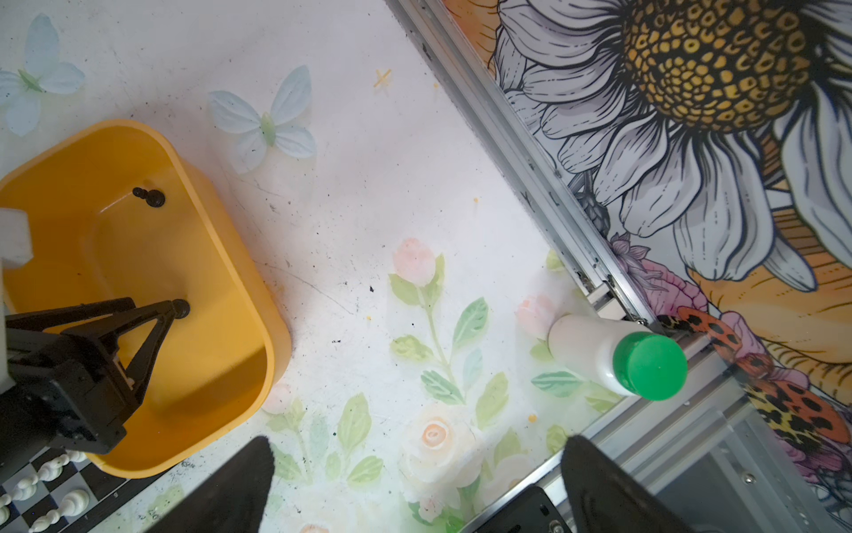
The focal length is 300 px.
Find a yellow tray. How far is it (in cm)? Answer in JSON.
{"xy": [113, 247], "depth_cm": 29.1}
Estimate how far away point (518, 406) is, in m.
0.296
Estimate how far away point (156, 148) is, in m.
0.264
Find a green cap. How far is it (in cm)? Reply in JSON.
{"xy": [649, 359], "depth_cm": 19.1}
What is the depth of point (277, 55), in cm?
30.2
